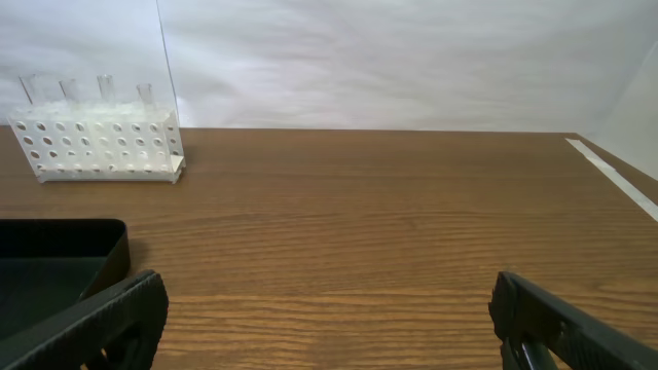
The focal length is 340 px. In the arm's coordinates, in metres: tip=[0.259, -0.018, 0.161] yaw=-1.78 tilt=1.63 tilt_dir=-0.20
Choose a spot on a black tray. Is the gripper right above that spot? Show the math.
Black tray: at (65, 256)
Going straight down, the gripper lands: below the picture
Error right in the picture ≈ -0.261 m
Error up in the picture ≈ 0.154 m
Picture right, in the arm's axes = (cos(yaw), sin(yaw)) = (cos(-1.78), sin(-1.78)) = (-0.208, -0.978)
Picture up, in the arm's axes = (-sin(yaw), cos(yaw)) = (0.978, -0.208)
Move = error right × picture right + error up × picture up = -0.261 × (-0.208, -0.978) + 0.154 × (0.978, -0.208) = (0.205, 0.223) m
Goal = tip + move = (0.259, -0.018) + (0.205, 0.223) = (0.464, 0.205) m
Distance to move = √(0.205² + 0.223²) = 0.303 m
Lined up (within 0.02 m)? 0.303 ≥ 0.02, so no
